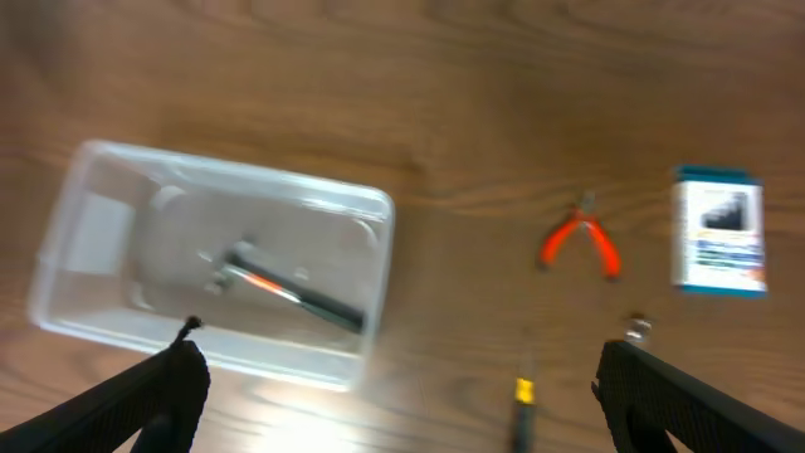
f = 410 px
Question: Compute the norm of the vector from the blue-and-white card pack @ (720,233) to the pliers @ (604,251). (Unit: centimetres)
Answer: Going straight from the blue-and-white card pack @ (720,233) to the pliers @ (604,251) covers 12.1 centimetres.

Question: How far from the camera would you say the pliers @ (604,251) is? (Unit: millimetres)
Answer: The pliers @ (604,251) sits 458 millimetres from the camera.

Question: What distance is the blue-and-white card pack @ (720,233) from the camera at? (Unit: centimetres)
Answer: The distance between the lens and the blue-and-white card pack @ (720,233) is 43.9 centimetres.

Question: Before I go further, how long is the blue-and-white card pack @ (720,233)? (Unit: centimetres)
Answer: The overall length of the blue-and-white card pack @ (720,233) works out to 14.2 centimetres.

